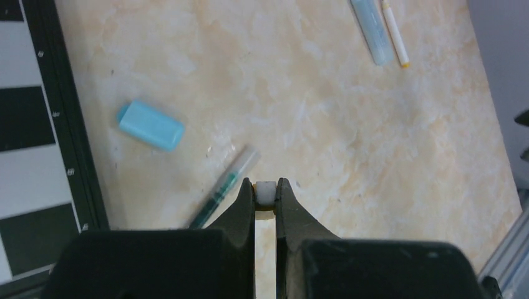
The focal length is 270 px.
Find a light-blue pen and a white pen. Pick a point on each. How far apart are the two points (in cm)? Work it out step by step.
Light-blue pen: pixel (366, 12), depth ~ 28.4 cm
White pen: pixel (392, 20), depth ~ 30.9 cm
Offset in the image plane ~ 3.9 cm
Depth offset = 30.9 - 28.4 = 2.5 cm
Total distance = sqrt(offset in the image plane**2 + depth offset**2) = sqrt(3.9**2 + 2.5**2) = 4.6 cm
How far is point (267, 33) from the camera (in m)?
0.246
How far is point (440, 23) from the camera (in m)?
0.363
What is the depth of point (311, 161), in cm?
26.9
